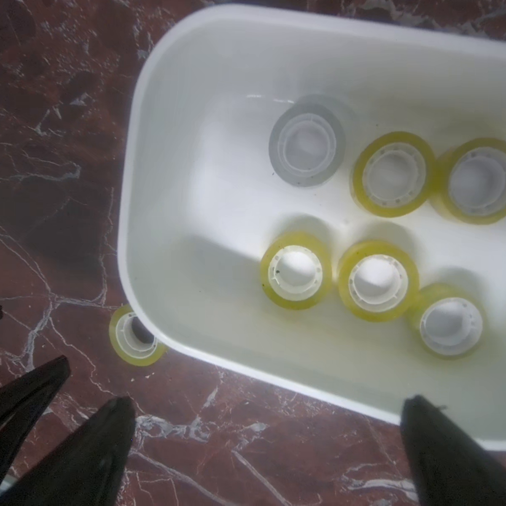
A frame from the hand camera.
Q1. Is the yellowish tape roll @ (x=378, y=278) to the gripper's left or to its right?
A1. right

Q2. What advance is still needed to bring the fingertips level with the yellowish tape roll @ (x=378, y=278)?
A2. approximately 10.6 cm

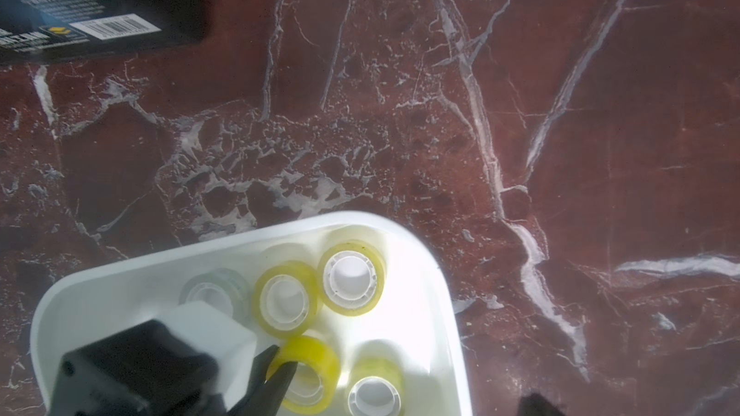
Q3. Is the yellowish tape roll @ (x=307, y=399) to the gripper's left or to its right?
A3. left

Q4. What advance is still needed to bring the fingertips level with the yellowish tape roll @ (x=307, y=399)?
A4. approximately 8.0 cm

